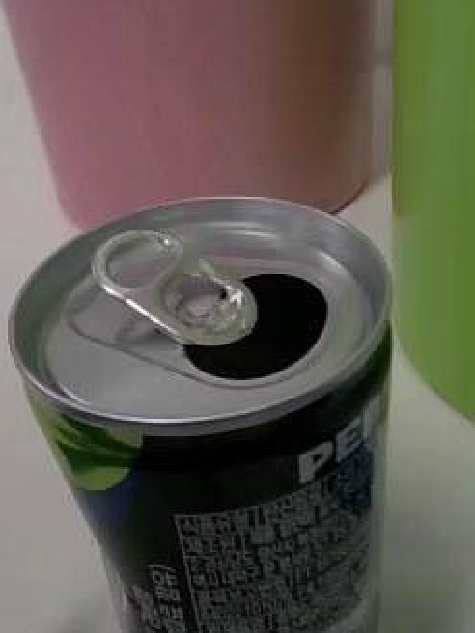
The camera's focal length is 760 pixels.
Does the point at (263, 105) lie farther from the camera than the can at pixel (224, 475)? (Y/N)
Y
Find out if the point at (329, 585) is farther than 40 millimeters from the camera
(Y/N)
Y
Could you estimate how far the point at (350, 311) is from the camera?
That's 9.8 centimeters.
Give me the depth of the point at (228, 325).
Roughly 9.9 centimeters.
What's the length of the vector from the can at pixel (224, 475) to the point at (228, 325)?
Best guess: 2.0 centimeters.
